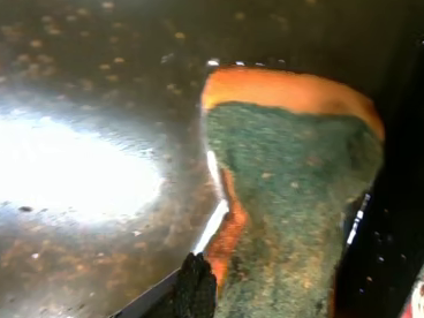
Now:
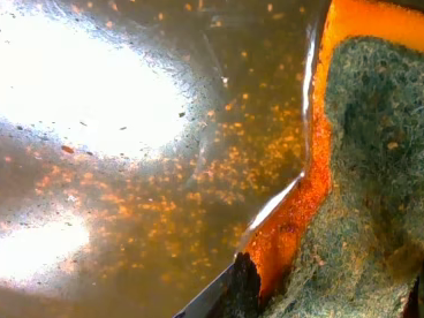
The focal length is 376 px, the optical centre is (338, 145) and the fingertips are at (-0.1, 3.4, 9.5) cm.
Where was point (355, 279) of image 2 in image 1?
[270, 286]
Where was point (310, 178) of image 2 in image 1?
[233, 211]
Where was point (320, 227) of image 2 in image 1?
[243, 249]
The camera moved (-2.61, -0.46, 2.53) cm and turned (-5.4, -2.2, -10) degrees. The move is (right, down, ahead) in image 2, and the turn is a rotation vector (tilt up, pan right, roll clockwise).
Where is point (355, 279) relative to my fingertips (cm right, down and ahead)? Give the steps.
In image 1: (270, 286)
Lens distortion: small
Corrected for the turn = (270, 286) rotated by (5.4, 2.2, 10) degrees = (267, 234)
Shift in x = 267 - 355 = -88 px
Pixels from centre = 267 - 338 = -71 px
Depth = (focal length · move right - pixels from centre · move ahead) / shift = (376 · (-2.61) - (-71) · 2.53) / (-88) = (-981.36 - (-179.63)) / (-88) = -801.73 / (-88) = 9.1 cm
Right of the camera = (x - centre x) · depth / focal length = (355 - 338) · 9.1 / 376 = 0.4 cm
Down from the camera = (y - centre y) · depth / focal length = (279 - 145) · 9.1 / 376 = 3.2 cm
From the fingertips = (right, down, depth) - fingertips = (0.4, 3.2, 9.1) - (-0.1, 3.4, 9.5) = (0.5, -0.2, -0.4) cm
Is that point where the fingertips would close? yes
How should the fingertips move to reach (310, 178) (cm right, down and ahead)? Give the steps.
In image 1: (233, 211)
Lens distortion: small
Corrected for the turn = (233, 211) rotated by (5.4, 2.2, 10) degrees = (243, 157)
Shift in x = 243 - 310 = -67 px
Pixels from centre = 243 - 338 = -95 px
Depth = (focal length · move right - pixels from centre · move ahead) / shift = (376 · (-2.61) - (-95) · 2.53) / (-67) = (-981.36 - (-240.35)) / (-67) = -741.01 / (-67) = 11.1 cm
Right of the camera = (x - centre x) · depth / focal length = (310 - 338) · 11.1 / 376 = -0.8 cm
Down from the camera = (y - centre y) · depth / focal length = (178 - 145) · 11.1 / 376 = 1.0 cm
From the fingertips = (right, down, depth) - fingertips = (-0.8, 1.0, 11.1) - (-0.1, 3.4, 9.5) = (-0.7, -2.4, 1.6) cm
Is that point where the fingertips would close? no
